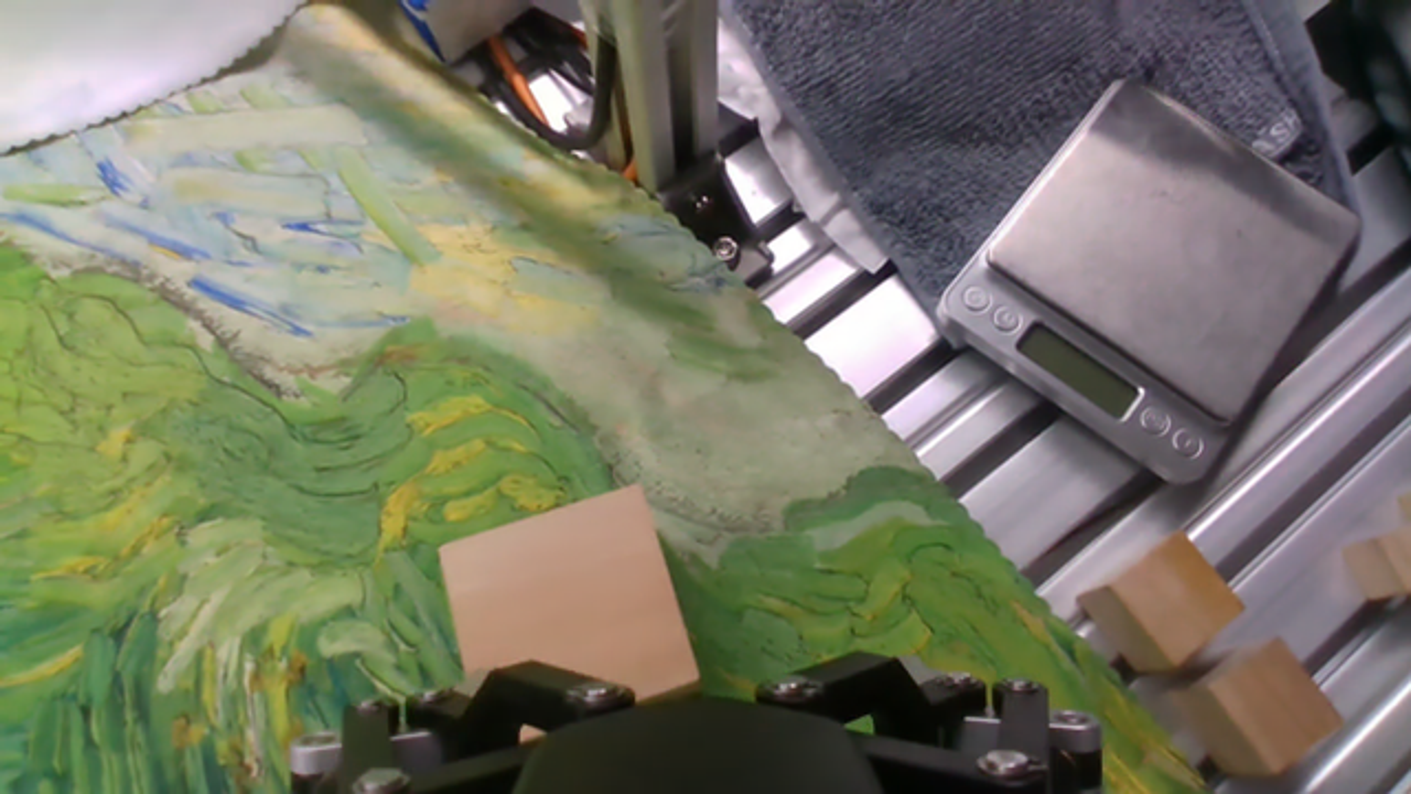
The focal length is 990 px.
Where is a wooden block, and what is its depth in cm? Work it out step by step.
Position in the image: (1162, 607)
Opposite edges: (1113, 646), (1209, 565)
Span in pixels = √((1209 − 1113)² + (646 − 565)²) = 126 px
True span ≈ 4.0 cm
Depth = focal length × true span ÷ span in pixels = 990 × 4.0 ÷ 126 = 31.4 cm
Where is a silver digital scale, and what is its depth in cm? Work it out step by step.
Position in the image: (1143, 279)
Opposite edges: (1025, 192), (1273, 356)
Span in pixels = √((1273 − 1025)² + (356 − 192)²) = 297 px
True span ≈ 10.1 cm
Depth = focal length × true span ÷ span in pixels = 990 × 10.1 ÷ 297 = 33.7 cm
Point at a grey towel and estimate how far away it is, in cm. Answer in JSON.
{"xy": [938, 91], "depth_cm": 38.1}
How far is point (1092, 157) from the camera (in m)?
0.37
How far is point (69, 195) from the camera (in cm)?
38.4
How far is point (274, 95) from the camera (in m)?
0.40
